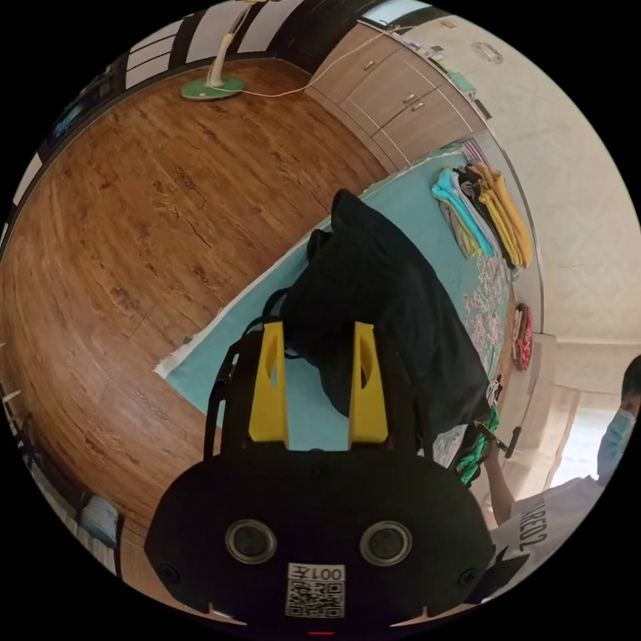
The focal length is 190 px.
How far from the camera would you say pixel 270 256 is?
0.668 metres

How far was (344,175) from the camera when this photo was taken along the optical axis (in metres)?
0.829

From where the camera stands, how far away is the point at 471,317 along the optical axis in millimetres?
498

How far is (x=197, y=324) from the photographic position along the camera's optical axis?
1.807ft

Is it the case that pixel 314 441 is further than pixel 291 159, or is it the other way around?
pixel 291 159

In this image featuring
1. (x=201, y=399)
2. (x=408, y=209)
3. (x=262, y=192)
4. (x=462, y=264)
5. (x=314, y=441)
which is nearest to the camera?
(x=201, y=399)

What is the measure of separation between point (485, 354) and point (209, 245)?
3.829 feet

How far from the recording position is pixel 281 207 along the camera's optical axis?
2.232ft

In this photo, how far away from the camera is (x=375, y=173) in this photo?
944 mm

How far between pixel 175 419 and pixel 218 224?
2.398 ft

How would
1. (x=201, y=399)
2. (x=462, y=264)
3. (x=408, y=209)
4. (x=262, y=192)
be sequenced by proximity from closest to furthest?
1. (x=201, y=399)
2. (x=408, y=209)
3. (x=462, y=264)
4. (x=262, y=192)

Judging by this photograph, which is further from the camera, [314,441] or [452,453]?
[452,453]

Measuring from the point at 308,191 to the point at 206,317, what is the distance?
0.691 meters

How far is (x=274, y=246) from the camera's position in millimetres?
676

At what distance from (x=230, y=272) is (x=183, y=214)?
0.987 feet

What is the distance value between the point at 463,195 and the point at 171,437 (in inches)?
46.97

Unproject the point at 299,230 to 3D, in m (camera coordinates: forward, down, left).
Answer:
(0.722, -0.398, 0.101)

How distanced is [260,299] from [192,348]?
3.51 inches

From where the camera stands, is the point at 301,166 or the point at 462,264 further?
the point at 301,166

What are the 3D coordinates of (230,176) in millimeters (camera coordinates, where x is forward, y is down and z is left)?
(567, -609, 383)

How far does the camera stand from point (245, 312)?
18.7 cm

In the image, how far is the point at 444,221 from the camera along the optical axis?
42.9 cm

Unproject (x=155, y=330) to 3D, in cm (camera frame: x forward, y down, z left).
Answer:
(47.7, 1.8, 56.3)
